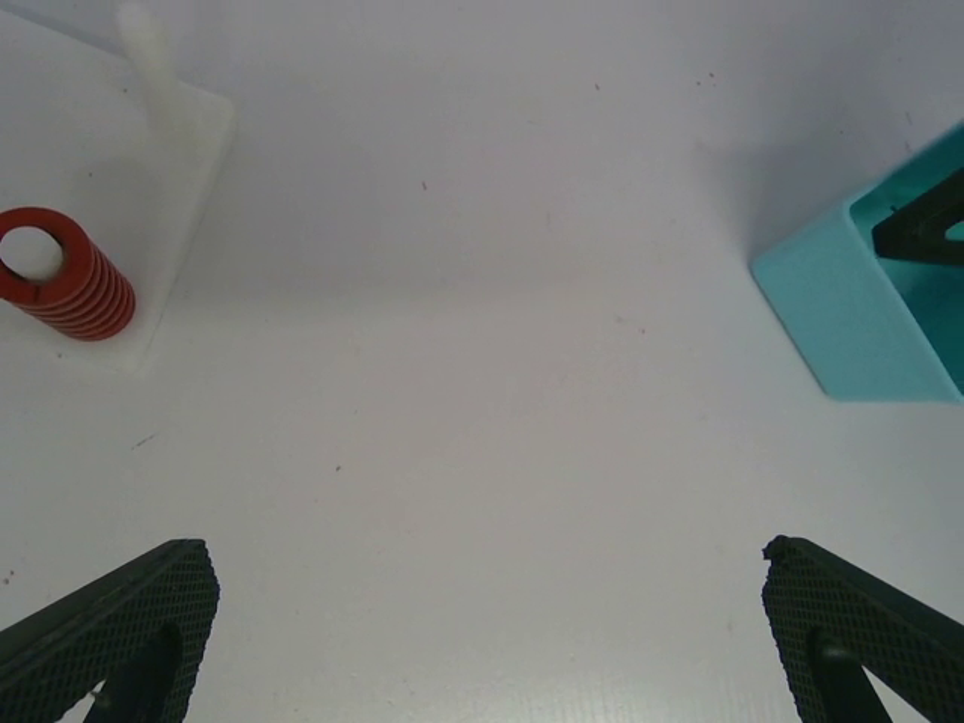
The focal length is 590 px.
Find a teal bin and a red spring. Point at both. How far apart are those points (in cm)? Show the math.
Teal bin: pixel (875, 323), depth ≈ 26.3 cm
Red spring: pixel (88, 302), depth ≈ 18.4 cm
Offset across the image ≈ 30.1 cm
Depth offset = 26.3 − 18.4 = 7.9 cm
Distance = √(offset across the image² + depth offset²) = √(30.1² + 7.9²) = 31.1 cm
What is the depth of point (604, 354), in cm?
29.1
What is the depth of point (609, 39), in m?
0.33
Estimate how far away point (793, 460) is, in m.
0.32
